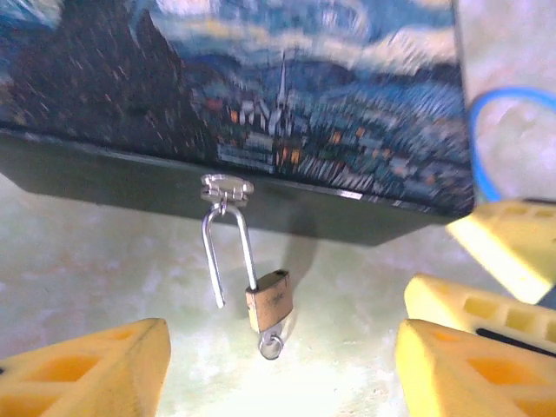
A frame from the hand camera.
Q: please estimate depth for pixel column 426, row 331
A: 8.1 centimetres
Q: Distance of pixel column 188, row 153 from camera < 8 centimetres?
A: nope
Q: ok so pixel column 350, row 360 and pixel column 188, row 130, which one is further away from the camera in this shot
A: pixel column 350, row 360
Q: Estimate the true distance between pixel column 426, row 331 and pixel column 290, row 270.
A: 14.8 centimetres
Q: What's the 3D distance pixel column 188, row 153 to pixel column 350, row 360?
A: 16.6 centimetres
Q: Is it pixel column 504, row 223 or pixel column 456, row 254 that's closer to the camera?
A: pixel column 504, row 223
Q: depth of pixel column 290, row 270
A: 22.6 centimetres
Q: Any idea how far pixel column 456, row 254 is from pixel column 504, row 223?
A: 10.2 centimetres
